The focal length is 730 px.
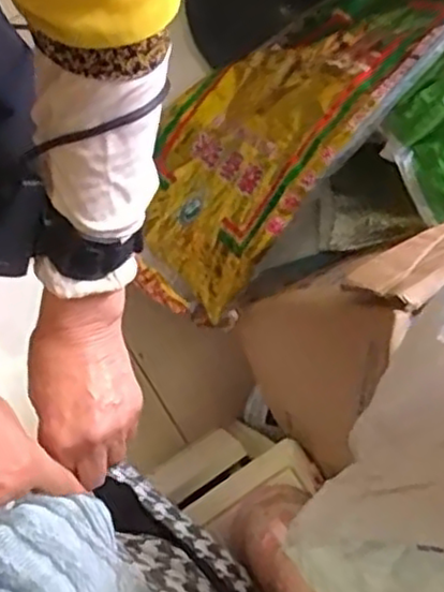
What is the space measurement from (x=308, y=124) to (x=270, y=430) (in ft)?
1.35

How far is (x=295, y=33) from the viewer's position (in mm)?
1256

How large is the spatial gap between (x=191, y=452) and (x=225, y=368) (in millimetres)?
142

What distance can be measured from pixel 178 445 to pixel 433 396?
88.5cm

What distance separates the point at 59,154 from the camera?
0.43 m

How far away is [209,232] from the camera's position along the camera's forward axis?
1.07m

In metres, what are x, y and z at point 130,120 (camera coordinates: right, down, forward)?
(-0.054, -0.103, 0.419)

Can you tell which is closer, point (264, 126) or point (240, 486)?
point (240, 486)

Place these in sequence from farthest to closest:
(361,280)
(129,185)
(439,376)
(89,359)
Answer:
(361,280) > (89,359) > (129,185) > (439,376)

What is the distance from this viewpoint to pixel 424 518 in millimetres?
326

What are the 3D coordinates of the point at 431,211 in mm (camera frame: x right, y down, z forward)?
(221, -90, 784)

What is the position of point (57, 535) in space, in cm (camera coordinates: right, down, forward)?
(-7.9, 11.4, 35.8)

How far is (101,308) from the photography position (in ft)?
1.65

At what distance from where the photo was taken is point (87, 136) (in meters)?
0.42

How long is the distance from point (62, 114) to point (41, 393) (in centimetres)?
19.9

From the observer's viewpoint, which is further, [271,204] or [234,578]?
[271,204]

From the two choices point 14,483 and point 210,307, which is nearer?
point 14,483

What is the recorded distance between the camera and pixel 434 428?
1.135ft

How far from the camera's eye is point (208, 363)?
1.21m

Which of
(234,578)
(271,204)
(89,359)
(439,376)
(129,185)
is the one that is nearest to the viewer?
(439,376)

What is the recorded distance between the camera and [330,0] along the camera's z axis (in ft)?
4.05

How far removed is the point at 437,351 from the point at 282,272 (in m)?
0.67

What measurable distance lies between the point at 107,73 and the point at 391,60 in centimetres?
64.7
